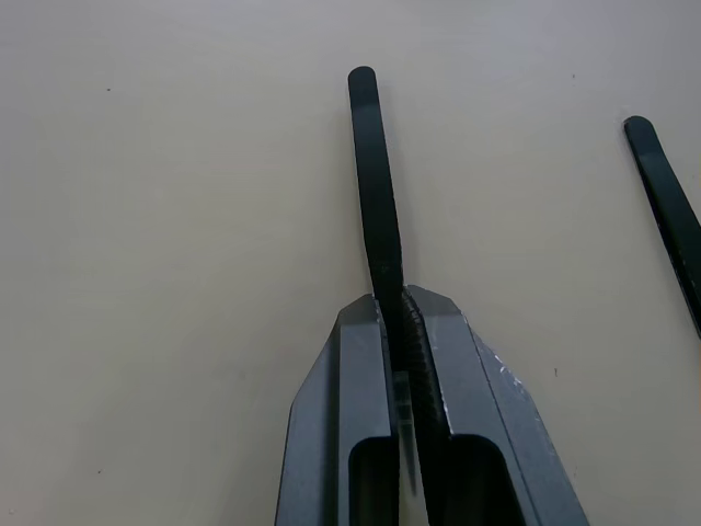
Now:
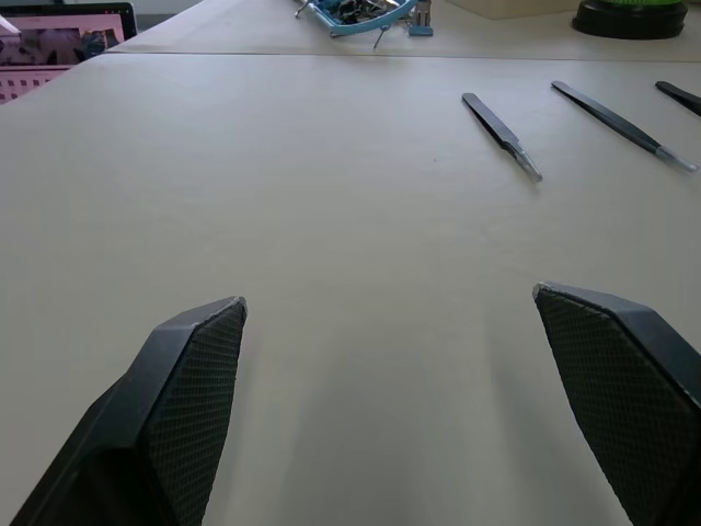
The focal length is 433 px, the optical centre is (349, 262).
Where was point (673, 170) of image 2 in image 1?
out of view
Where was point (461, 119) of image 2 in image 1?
[625, 244]
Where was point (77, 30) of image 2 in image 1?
out of view
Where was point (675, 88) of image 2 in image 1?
out of view
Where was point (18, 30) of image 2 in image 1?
out of view
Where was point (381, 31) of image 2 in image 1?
out of view
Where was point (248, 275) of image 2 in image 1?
out of view
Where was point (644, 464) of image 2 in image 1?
on the gripper
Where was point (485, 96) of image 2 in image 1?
[677, 158]
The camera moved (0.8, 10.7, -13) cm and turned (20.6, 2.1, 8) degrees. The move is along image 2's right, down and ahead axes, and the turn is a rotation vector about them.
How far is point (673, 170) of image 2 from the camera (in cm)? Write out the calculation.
Same point in image 1: out of view, so can't triangulate
Estimated depth ~ 20.0 cm
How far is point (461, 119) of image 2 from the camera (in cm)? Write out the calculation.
Same point in image 1: (625, 244)
Lens distortion: small
With the camera's turn undone = (625, 244) rotated by (-20.6, -2.1, -8) degrees = (618, 364)
Shift in y = 364 - 119 = 245 px
Pixels from centre = 364 - 262 = 102 px
Depth = (focal length * move down - pixels from centre * move ahead) / shift = (433 * 10.7 - 102 * (-13)) / 245 = (4633.1 - (-1326)) / 245 = 5959.1 / 245 = 24.3 cm
